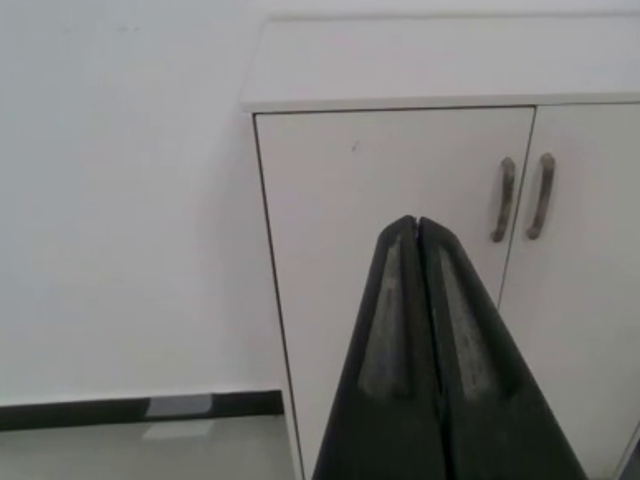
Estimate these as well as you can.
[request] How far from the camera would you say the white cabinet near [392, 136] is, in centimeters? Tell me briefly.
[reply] Approximately 44.1 cm.
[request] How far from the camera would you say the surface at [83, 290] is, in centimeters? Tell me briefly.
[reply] Approximately 83.9 cm.
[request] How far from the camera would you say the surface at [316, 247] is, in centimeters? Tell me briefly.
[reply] Approximately 50.2 cm.
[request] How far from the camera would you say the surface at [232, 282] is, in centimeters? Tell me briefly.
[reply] Approximately 83.6 cm.
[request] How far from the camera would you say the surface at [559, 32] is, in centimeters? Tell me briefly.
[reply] Approximately 56.2 cm.
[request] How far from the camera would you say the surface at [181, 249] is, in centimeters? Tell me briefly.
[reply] Approximately 79.7 cm.
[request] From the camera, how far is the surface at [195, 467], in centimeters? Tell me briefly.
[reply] I'd estimate 93.4 cm.
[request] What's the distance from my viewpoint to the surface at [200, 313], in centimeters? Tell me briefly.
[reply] Around 87.0 cm.
